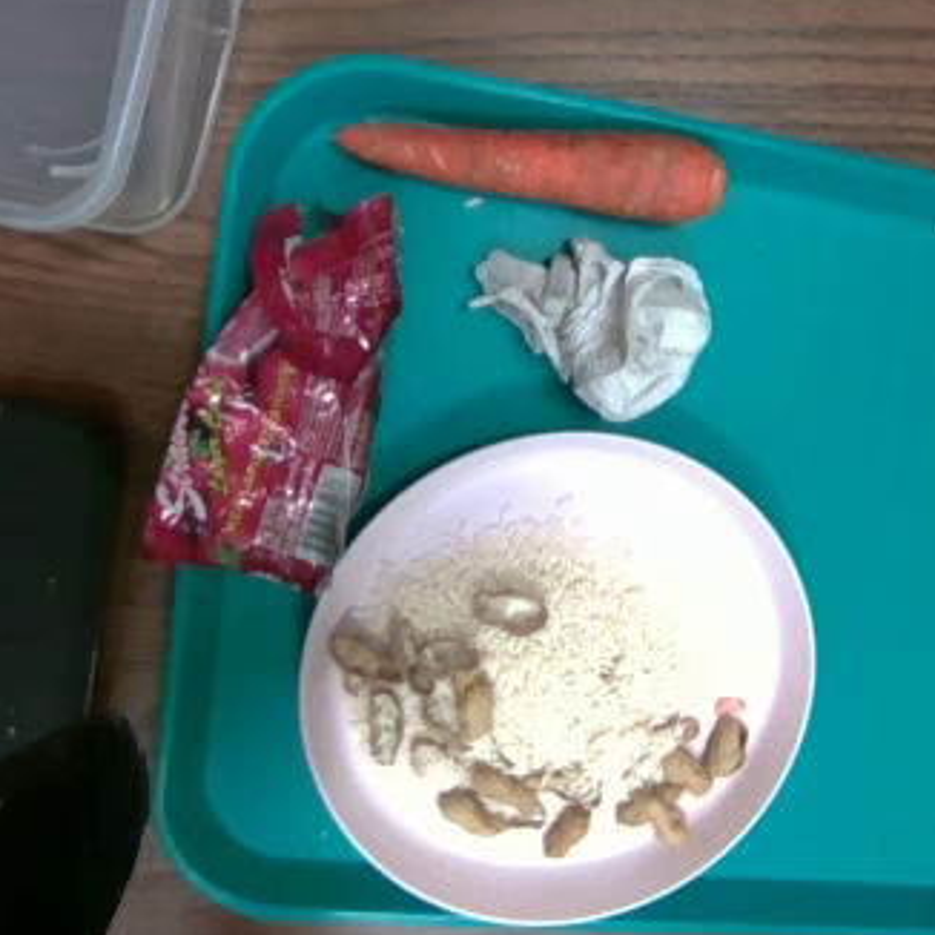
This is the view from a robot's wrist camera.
Tell me whether the jaws would still fall short of the teal tray at (904, 402) once pushed 500 mm along their axis. Answer yes or no.
Answer:
No
Along the approach vector, what's the offset from the TCP to the carrot at (649, 176)? Reply in plain English.
Answer:
Still 241 mm.
What is the distance that the fingertips are from the red wrapper at (265, 471)? Reply in plain English.
Answer:
About 232 mm.
If the gripper were to line up with the carrot at (649, 176), would it shift left or right? Reply in plain English.
Answer:
Going by the photo, right.
